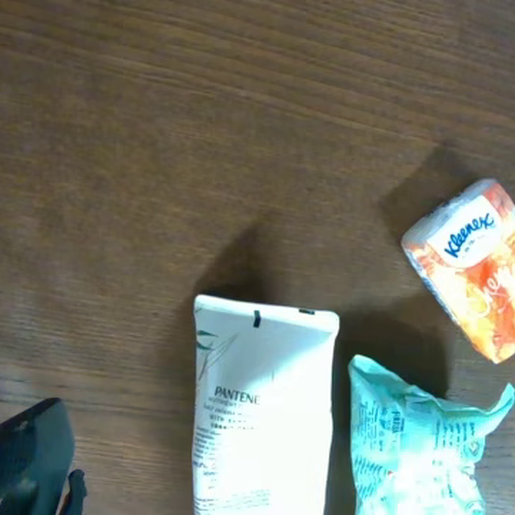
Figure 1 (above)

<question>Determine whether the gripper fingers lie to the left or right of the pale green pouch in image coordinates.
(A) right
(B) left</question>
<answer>B</answer>
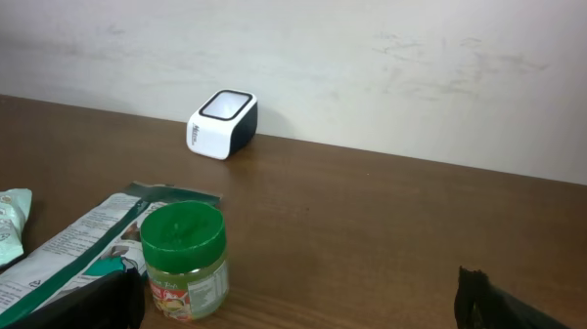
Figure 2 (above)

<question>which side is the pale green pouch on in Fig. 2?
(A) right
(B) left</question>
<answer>B</answer>
